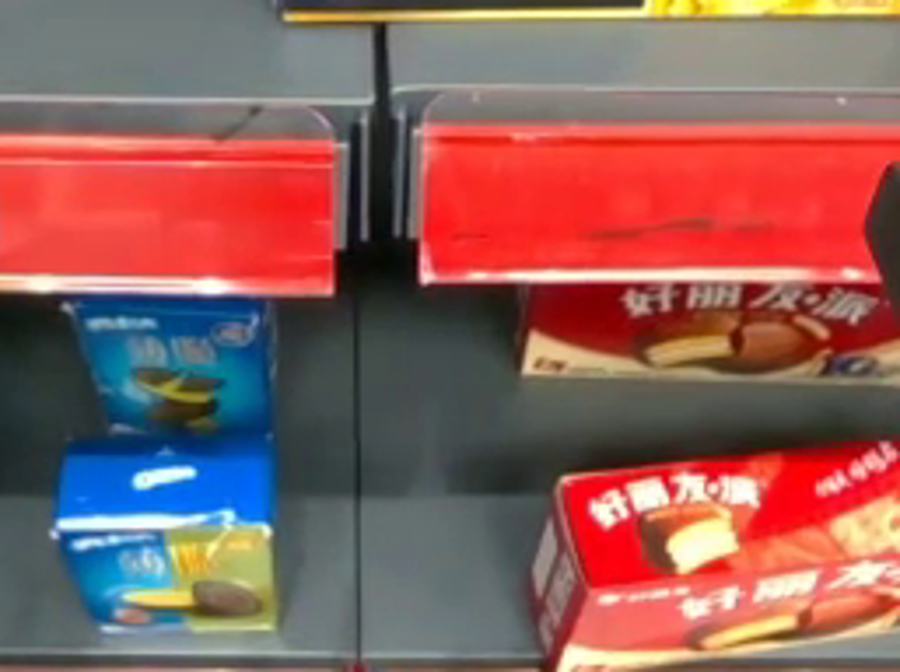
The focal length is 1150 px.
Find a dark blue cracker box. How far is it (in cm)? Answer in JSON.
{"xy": [162, 530], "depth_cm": 50.7}
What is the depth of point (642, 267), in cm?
27.4
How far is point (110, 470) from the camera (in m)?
0.515
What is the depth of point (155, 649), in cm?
59.7
